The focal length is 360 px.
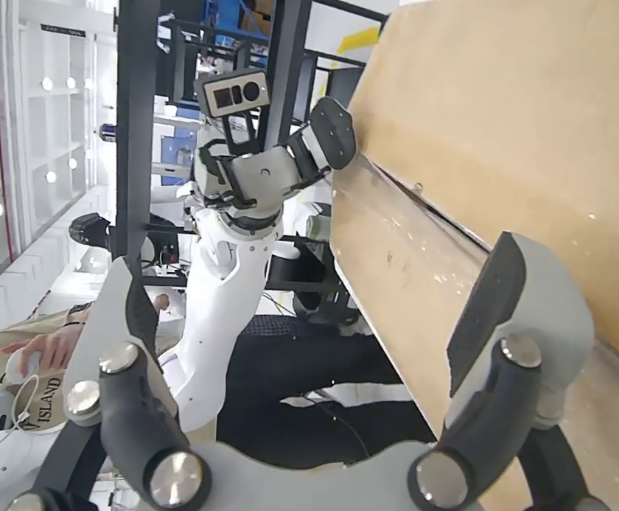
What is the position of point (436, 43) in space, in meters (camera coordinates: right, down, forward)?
(0.085, -0.141, 0.224)

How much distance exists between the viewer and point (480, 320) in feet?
0.283

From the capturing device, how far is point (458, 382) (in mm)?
85

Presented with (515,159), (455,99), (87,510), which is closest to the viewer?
(87,510)

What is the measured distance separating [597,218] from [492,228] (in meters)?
0.046

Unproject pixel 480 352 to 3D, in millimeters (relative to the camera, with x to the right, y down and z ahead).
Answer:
(38, 22, 79)

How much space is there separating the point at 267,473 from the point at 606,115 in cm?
15.8

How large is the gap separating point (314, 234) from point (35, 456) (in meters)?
0.857

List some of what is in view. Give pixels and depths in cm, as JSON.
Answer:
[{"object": "box", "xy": [564, 89], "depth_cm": 13.7}]

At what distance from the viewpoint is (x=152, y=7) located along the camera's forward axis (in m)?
0.791

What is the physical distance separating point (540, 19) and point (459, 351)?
0.539 feet

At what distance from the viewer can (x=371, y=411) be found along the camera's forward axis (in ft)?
2.912

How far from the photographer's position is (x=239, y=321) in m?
0.492

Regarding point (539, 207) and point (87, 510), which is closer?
point (87, 510)

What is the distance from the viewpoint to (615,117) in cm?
11.7

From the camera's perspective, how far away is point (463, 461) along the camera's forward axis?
0.204 ft

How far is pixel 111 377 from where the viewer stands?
3.06 inches

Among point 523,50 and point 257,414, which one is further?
point 257,414
